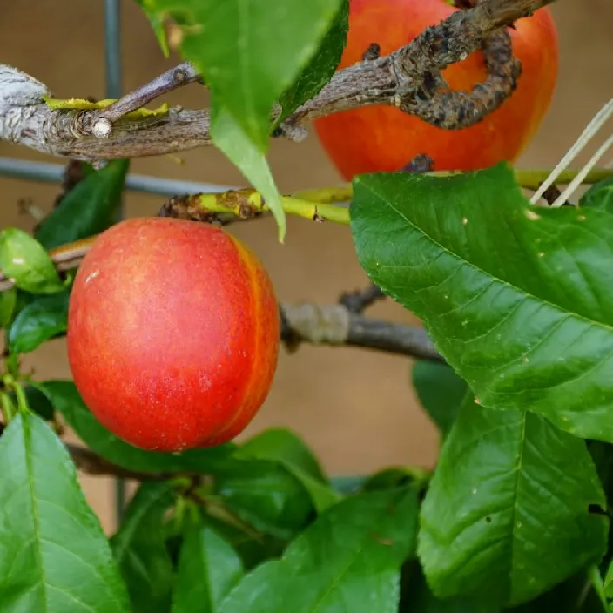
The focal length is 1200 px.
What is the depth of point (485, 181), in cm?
27.6
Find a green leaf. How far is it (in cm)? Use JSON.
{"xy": [508, 508], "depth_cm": 33.0}
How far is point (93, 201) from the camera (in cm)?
37.4
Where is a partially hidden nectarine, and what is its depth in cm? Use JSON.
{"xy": [171, 333], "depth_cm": 29.9}
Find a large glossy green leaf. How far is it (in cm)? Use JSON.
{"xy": [118, 446], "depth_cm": 36.1}
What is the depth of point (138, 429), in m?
0.31
